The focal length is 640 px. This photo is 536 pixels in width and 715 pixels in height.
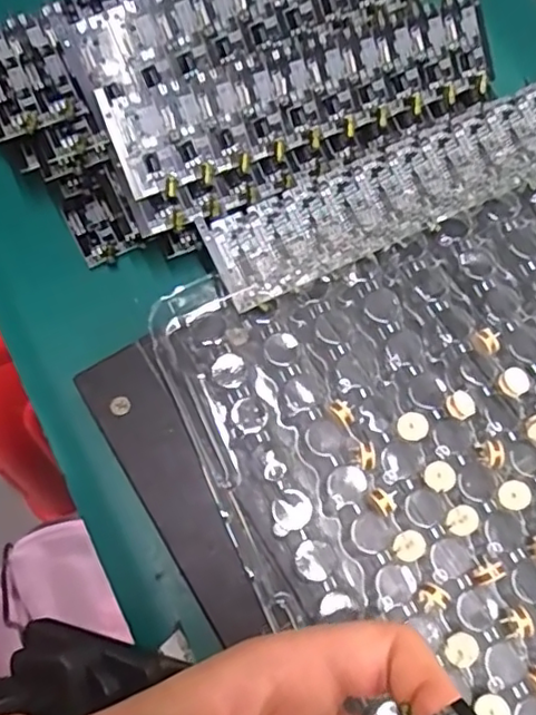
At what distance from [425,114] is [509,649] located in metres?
0.212

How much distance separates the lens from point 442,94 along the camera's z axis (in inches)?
10.94

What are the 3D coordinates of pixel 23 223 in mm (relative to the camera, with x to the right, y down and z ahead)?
(-109, -60, 291)

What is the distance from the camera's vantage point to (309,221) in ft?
0.847

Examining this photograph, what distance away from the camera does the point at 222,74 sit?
0.258m

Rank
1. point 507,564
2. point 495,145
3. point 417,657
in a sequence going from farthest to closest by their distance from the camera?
point 495,145 → point 507,564 → point 417,657

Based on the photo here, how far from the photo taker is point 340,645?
16.7cm

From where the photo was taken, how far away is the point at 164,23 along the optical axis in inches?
9.88

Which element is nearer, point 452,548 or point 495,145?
point 452,548

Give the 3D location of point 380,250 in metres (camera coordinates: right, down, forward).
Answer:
(0.045, -0.043, 0.258)

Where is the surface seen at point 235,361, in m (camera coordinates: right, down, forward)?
(-0.012, 0.002, 0.234)

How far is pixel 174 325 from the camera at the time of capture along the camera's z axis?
24.3 cm

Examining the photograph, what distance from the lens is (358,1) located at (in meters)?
0.268

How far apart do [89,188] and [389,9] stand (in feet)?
0.485

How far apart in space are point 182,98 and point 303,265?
0.080m

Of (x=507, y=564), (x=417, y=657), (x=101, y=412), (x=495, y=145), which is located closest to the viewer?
(x=417, y=657)

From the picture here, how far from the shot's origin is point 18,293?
0.288 meters

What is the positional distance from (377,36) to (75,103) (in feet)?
0.413

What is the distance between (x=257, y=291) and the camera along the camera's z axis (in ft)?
0.825

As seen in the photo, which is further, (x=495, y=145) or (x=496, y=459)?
(x=495, y=145)

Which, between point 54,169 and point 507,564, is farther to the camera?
point 54,169

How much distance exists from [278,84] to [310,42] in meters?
0.021

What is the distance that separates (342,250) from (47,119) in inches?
5.08
